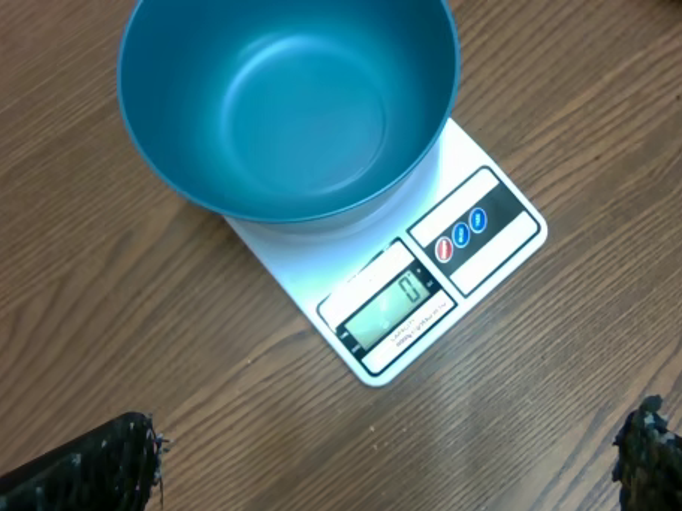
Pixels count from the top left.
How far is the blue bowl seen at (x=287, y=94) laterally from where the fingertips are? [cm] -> 6.5 cm to the left
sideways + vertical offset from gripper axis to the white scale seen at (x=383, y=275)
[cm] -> 0.6 cm to the left / 6.1 cm down
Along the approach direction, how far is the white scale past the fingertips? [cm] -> 19.4 cm
